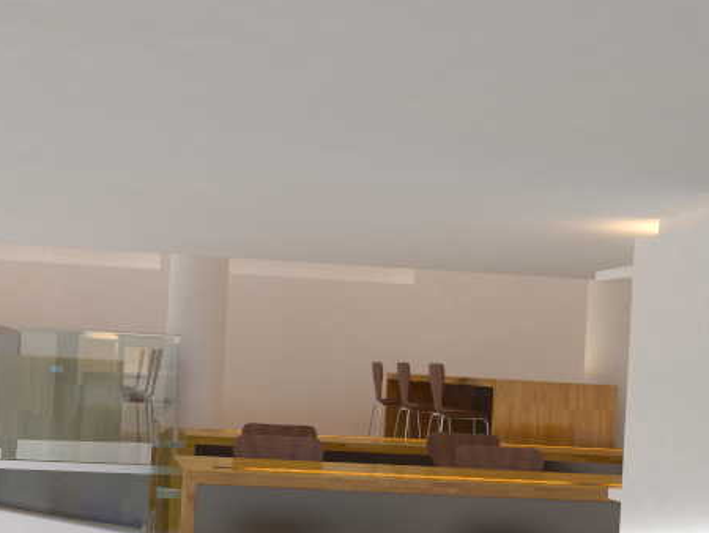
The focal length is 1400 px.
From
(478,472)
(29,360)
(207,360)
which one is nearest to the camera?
(478,472)

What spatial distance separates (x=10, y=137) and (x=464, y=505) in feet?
12.6

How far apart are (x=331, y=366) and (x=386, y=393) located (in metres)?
0.67

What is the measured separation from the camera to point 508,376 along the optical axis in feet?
40.2

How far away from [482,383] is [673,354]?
6871 millimetres

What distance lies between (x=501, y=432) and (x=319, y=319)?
12.4 feet

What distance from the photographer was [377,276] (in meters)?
12.3

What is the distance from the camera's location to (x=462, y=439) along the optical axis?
7.30 meters

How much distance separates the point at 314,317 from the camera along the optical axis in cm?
1198

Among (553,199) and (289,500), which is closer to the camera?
(553,199)

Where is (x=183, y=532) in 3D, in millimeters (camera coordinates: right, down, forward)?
(-613, 954, 4946)

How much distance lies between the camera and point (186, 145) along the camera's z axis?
156 cm

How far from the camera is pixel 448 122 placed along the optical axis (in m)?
1.35

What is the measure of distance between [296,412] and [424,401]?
1.12 m

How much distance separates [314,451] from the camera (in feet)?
19.5

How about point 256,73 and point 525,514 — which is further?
point 525,514

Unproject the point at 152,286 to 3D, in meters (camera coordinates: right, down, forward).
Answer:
(-1.71, 0.17, 11.74)

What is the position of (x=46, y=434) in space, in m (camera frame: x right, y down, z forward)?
(-1.77, 0.96, 7.89)

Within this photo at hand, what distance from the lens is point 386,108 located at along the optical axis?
1287mm

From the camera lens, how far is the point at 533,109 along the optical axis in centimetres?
127

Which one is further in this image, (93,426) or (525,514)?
(93,426)

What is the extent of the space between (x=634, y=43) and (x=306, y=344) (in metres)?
11.0

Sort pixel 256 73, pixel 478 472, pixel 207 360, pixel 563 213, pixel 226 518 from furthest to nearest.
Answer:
pixel 207 360, pixel 478 472, pixel 226 518, pixel 563 213, pixel 256 73
